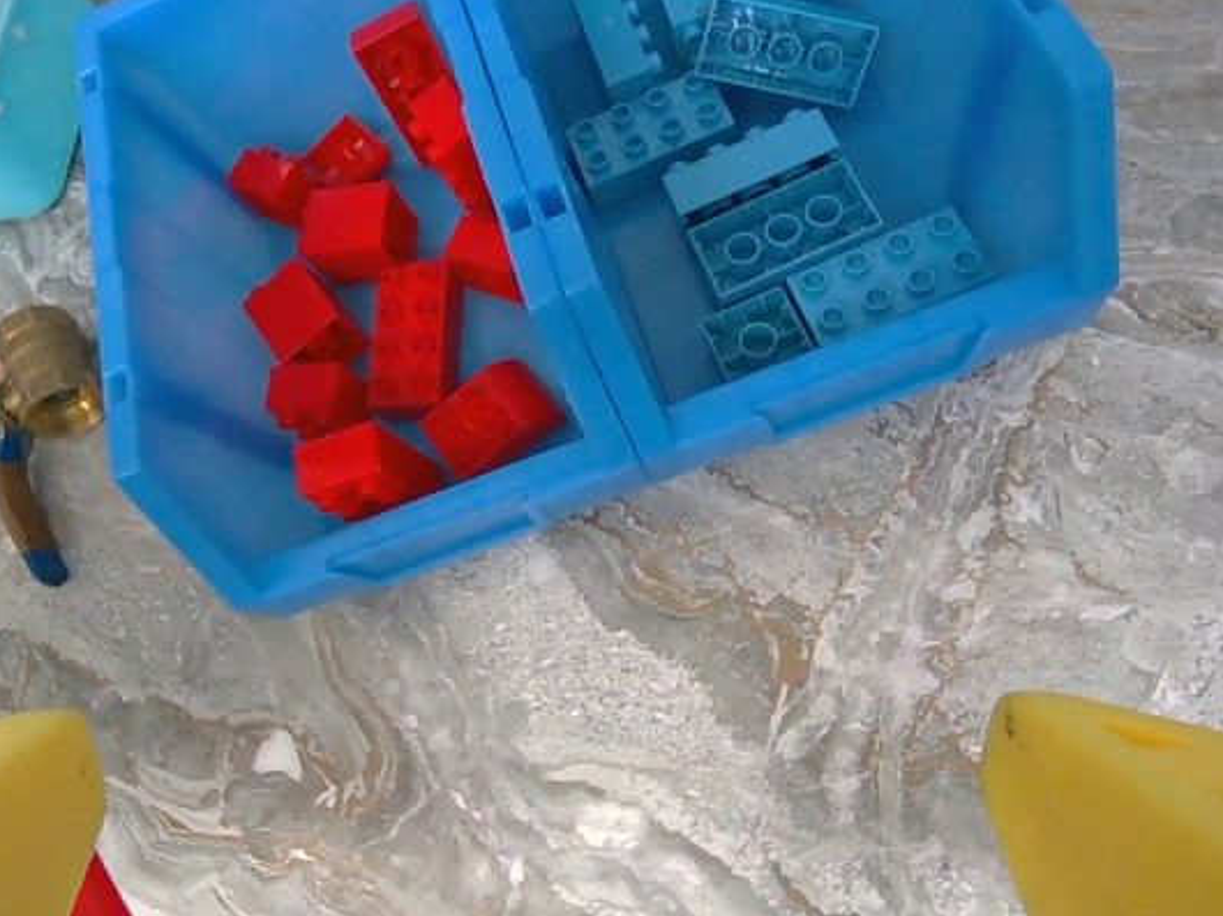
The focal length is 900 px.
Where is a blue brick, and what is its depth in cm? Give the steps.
Position in the image: (931, 261)
Opposite edges: (804, 314), (973, 242)
Span in the image = sqrt((973 - 804)^2 + (314 - 242)^2) = 184 px
Actual span: about 6.3 cm
Depth = focal length * actual span / span in the image = 900 * 6.3 / 184 = 30.8 cm
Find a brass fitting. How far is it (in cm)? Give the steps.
Position in the image: (49, 391)
Opposite edges: (47, 305), (47, 437)
Span in the image = 437 - 305 = 132 px
Actual span: about 6.3 cm
Depth = focal length * actual span / span in the image = 900 * 6.3 / 132 = 43.0 cm
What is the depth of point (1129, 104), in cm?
33.7
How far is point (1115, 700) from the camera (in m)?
0.28
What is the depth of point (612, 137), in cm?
37.2
